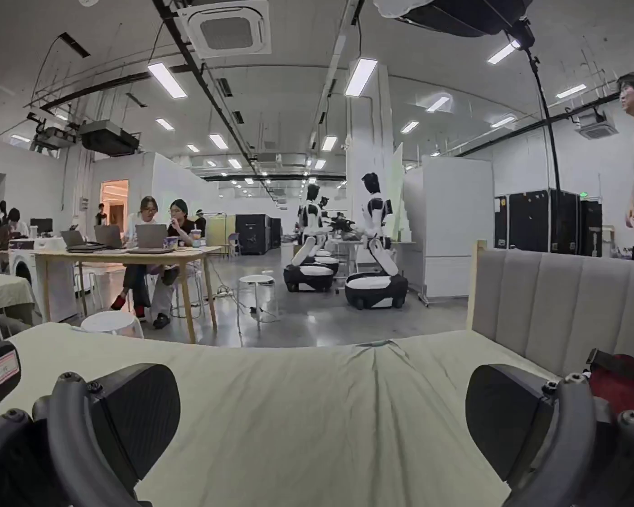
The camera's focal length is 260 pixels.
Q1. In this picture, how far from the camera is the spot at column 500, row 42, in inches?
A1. The depth is 133.5 in.

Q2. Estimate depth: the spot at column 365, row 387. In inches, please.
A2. I'd estimate 25.0 in.

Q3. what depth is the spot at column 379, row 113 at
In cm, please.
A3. Its depth is about 546.3 cm.

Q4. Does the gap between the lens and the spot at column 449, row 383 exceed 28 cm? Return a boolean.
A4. true

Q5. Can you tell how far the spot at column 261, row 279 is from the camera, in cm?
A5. Estimated at 237.1 cm.

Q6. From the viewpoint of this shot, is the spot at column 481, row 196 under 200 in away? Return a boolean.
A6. true

